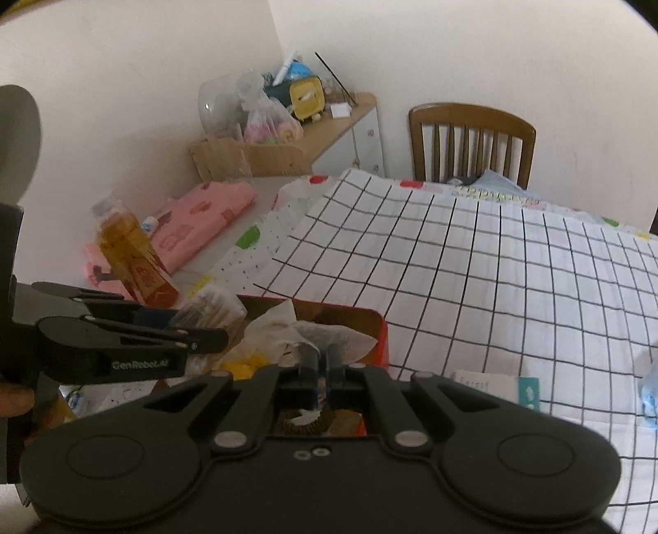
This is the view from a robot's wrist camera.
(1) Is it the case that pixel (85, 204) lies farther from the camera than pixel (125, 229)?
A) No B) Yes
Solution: B
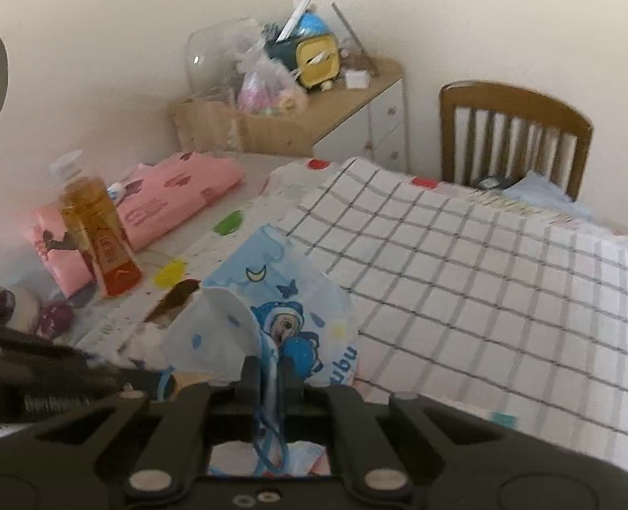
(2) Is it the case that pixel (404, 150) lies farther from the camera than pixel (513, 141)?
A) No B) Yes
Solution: B
